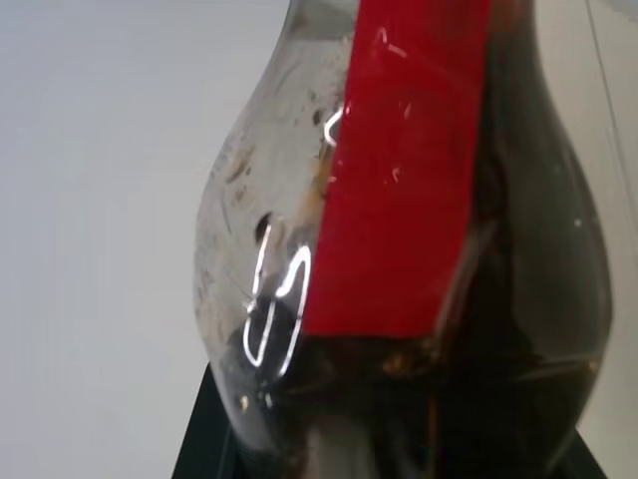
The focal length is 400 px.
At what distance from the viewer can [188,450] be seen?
0.064 metres

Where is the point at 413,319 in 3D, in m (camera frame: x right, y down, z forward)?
(0.021, 0.017, 0.086)

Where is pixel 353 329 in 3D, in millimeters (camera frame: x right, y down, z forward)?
(7, 18, 79)

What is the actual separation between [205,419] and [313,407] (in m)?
0.019

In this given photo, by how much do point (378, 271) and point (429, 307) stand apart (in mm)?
14

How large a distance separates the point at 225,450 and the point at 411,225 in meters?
0.072

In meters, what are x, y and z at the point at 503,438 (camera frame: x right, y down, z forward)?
(0.029, 0.030, 0.059)

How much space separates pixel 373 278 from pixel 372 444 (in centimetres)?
3.9

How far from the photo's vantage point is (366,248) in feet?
0.315

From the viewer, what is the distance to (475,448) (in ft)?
0.190

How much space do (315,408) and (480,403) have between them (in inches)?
1.05

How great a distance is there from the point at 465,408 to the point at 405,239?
5.1 centimetres

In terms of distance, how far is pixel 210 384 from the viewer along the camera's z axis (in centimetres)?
6.7

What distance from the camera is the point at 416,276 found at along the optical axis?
9.6cm

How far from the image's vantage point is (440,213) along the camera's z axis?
5.09 inches

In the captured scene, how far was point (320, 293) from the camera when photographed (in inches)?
3.27

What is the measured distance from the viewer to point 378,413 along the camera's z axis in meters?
0.060

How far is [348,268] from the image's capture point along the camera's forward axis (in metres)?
0.091
